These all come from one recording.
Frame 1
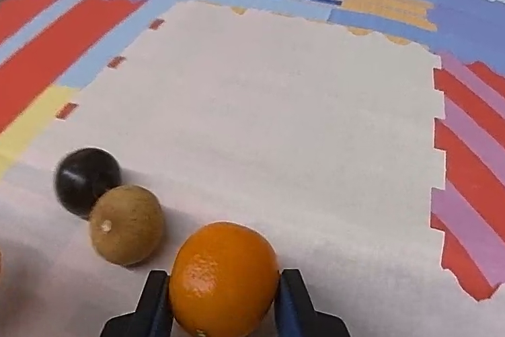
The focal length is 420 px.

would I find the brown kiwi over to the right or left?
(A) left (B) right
(A) left
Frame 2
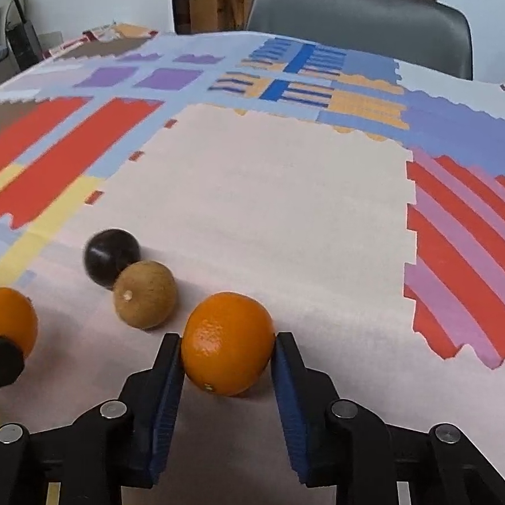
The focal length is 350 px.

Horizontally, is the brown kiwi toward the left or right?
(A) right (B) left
(B) left
